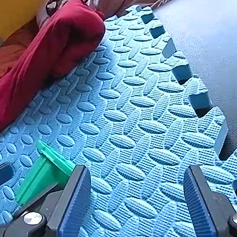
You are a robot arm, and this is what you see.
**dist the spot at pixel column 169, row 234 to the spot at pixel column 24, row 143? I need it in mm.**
224 mm

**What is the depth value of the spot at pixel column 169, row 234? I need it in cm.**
Looks like 16.3 cm.

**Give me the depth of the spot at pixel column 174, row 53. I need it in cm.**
Its depth is about 26.8 cm.

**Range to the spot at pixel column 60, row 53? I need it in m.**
It's about 0.317 m away.

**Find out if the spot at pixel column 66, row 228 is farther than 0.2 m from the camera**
No.

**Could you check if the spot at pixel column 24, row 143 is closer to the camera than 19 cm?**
No.

